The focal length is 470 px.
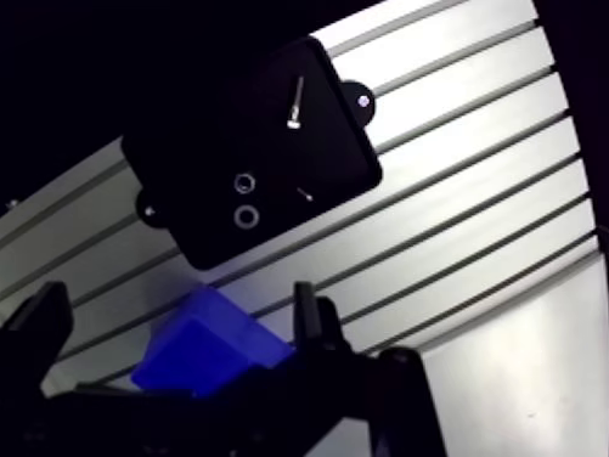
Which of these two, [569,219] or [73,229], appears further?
[569,219]

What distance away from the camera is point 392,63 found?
40.1cm

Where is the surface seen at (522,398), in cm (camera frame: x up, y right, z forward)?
(-22.3, 29.6, 54.6)

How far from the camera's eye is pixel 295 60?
1.277 feet

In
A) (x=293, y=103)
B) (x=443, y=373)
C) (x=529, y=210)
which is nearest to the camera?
(x=293, y=103)

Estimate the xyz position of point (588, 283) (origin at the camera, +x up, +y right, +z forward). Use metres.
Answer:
(-0.064, 0.347, 0.487)

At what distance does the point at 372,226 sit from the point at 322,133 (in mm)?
105

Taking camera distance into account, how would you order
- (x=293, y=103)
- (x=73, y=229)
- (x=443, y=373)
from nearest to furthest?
(x=293, y=103) → (x=73, y=229) → (x=443, y=373)

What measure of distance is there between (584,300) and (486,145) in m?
0.24

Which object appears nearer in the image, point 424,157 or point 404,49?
point 404,49

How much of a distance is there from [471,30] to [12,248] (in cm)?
51.7

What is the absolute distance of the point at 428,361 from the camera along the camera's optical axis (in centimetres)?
50.9

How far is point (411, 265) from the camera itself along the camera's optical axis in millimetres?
472

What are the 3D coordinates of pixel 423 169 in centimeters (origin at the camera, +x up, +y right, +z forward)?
(5.7, 11.5, 43.8)

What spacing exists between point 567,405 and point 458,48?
1.673ft

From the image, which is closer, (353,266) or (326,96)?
(326,96)

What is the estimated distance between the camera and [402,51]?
0.40 metres

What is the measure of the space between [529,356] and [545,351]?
24 mm

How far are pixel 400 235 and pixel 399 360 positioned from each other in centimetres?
34.9

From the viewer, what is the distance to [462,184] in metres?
0.45

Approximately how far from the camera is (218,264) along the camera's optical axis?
43.8 centimetres

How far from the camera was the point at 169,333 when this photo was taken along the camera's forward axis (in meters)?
0.41

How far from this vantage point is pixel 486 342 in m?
0.51
